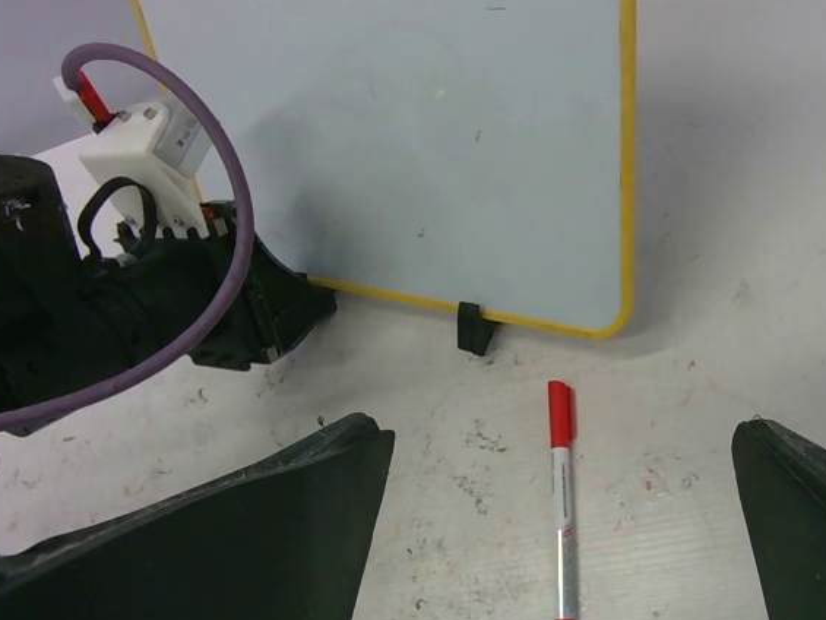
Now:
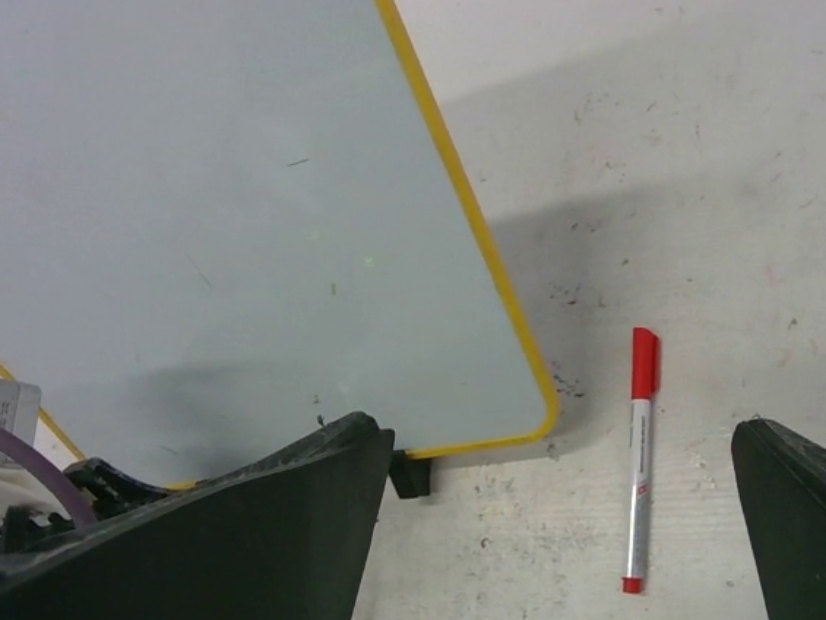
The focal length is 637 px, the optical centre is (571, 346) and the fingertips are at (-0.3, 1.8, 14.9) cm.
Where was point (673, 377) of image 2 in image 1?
[588, 424]
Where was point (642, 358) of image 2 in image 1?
[558, 409]
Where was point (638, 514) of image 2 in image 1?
[565, 557]
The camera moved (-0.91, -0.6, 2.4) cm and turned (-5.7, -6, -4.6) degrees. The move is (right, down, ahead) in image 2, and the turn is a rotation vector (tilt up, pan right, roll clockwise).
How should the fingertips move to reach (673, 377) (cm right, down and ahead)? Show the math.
Match in image 1: (588, 424)
Lens distortion: small
With the camera's turn undone = (588, 424) rotated by (5.7, 6, 4.6) degrees = (651, 364)
Parallax in x = 651 - 673 = -22 px
Pixels from centre = 651 - 571 = 80 px
Depth = (focal length · move right - pixels from centre · move ahead) / parallax = (637 · (-0.91) - 80 · 2.4) / (-22) = (-579.67 - 192) / (-22) = -771.67 / (-22) = 35.1 cm
Right of the camera = (x - centre x) · depth / focal length = (673 - 571) · 35.1 / 637 = 5.6 cm
Down from the camera = (y - centre y) · depth / focal length = (377 - 346) · 35.1 / 637 = 1.7 cm
From the fingertips = (right, down, depth) - fingertips = (5.6, 1.7, 35.1) - (-0.3, 1.8, 14.9) = (5.9, -0.1, 20.2) cm
Between the fingers? no
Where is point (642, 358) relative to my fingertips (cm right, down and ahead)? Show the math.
Match in image 1: (558, 409)
Lens distortion: small
With the camera's turn undone = (558, 409) rotated by (5.7, 6, 4.6) degrees = (622, 347)
Parallax in x = 622 - 642 = -20 px
Pixels from centre = 622 - 571 = 51 px
Depth = (focal length · move right - pixels from centre · move ahead) / parallax = (637 · (-0.91) - 51 · 2.4) / (-20) = (-579.67 - 122.4) / (-20) = -702.07 / (-20) = 35.1 cm
Right of the camera = (x - centre x) · depth / focal length = (642 - 571) · 35.1 / 637 = 3.9 cm
Down from the camera = (y - centre y) · depth / focal length = (358 - 346) · 35.1 / 637 = 0.7 cm
From the fingertips = (right, down, depth) - fingertips = (3.9, 0.7, 35.1) - (-0.3, 1.8, 14.9) = (4.2, -1.1, 20.2) cm
Between the fingers? no
